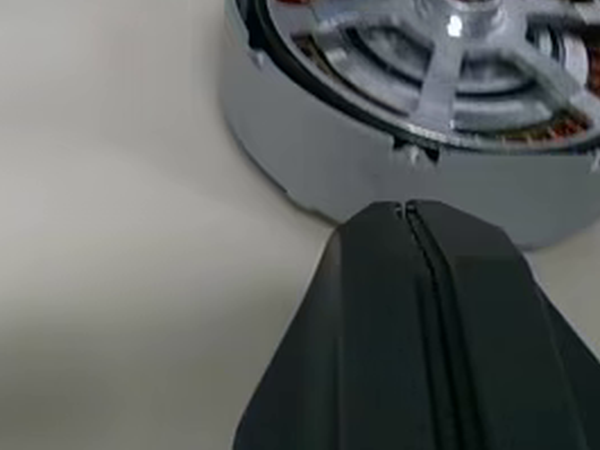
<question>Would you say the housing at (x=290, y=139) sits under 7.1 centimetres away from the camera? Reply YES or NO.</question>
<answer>NO</answer>
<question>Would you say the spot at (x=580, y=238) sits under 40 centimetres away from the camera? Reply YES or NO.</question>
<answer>YES</answer>
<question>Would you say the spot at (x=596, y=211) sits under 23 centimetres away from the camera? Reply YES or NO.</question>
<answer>YES</answer>
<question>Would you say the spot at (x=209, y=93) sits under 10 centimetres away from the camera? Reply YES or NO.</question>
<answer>NO</answer>
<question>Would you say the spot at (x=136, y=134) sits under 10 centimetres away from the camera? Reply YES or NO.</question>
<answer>NO</answer>
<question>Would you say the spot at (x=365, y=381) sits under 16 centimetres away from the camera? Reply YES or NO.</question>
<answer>YES</answer>
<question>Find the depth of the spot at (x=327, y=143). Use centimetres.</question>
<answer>Its depth is about 16.5 centimetres.</answer>
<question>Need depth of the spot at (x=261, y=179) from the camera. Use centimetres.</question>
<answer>Roughly 18.7 centimetres.</answer>
